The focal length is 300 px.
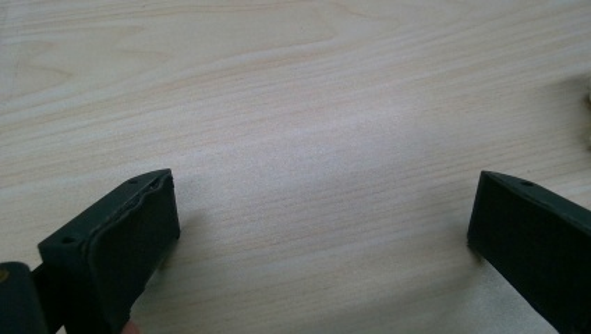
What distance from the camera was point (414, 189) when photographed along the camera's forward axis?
104 mm

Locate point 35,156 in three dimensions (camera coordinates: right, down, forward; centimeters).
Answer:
(-9.6, -0.4, 11.1)

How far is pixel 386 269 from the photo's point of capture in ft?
0.305

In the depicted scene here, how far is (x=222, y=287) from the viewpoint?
3.58 inches

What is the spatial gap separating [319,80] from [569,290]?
100 mm

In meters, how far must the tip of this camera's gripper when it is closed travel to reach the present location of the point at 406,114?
0.044

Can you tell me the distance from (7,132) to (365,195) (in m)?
0.137

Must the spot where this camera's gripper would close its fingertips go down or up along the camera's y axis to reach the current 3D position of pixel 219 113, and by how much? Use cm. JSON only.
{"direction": "up", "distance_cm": 2.9}

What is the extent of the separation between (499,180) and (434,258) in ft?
0.106

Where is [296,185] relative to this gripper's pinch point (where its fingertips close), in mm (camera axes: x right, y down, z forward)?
(-9, -1, -9)

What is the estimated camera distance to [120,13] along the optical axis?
144mm

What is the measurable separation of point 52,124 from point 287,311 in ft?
0.371

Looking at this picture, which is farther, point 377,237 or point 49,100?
point 49,100

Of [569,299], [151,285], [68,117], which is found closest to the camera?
[569,299]

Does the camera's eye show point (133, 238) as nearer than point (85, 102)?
Yes

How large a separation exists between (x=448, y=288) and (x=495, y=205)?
0.031 m

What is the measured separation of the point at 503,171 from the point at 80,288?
0.415 ft

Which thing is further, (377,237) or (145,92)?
(145,92)

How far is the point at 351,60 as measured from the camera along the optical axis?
130 mm

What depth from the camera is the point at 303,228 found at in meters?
0.098

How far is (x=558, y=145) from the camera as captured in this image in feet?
0.364

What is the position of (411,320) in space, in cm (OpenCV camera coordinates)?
(3.4, 4.5, 8.7)

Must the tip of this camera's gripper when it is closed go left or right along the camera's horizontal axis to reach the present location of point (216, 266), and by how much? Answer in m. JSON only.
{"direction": "left", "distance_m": 0.034}

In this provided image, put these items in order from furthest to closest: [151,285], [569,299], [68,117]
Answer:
[68,117]
[151,285]
[569,299]

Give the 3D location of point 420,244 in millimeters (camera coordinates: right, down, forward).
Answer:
(40, 25, 96)

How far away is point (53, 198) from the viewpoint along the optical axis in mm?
104

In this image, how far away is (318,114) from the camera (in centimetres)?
11.8
